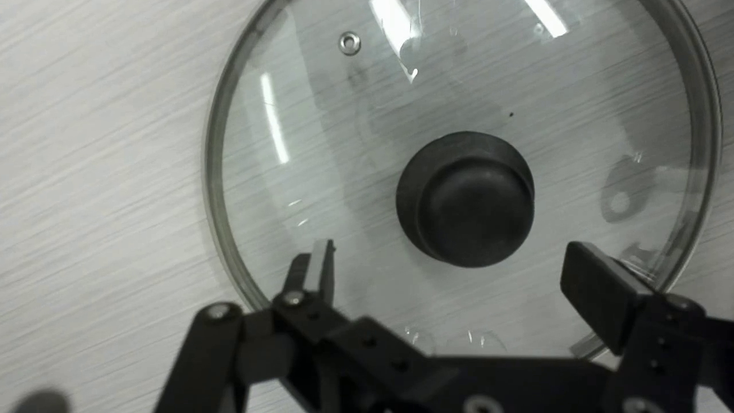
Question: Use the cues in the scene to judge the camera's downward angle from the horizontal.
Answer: 73°

